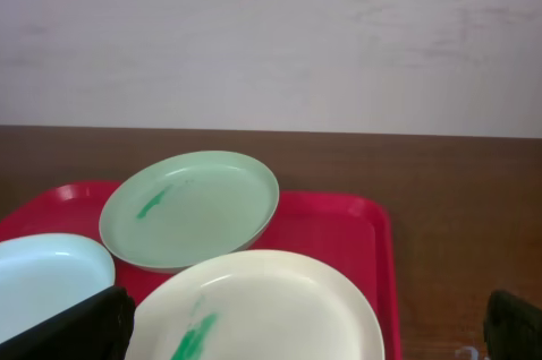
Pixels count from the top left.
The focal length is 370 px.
Query: Fingertip proximity: the mint plate located at (x=188, y=210) or the white plate located at (x=259, y=316)?
Result: The white plate.
Query: Is the blue plate located at (x=15, y=292) on the left or right of the gripper as seen in the photo?
Result: Left.
Query: Depth reading at the blue plate located at (x=15, y=292)?
Result: 0.323 m.
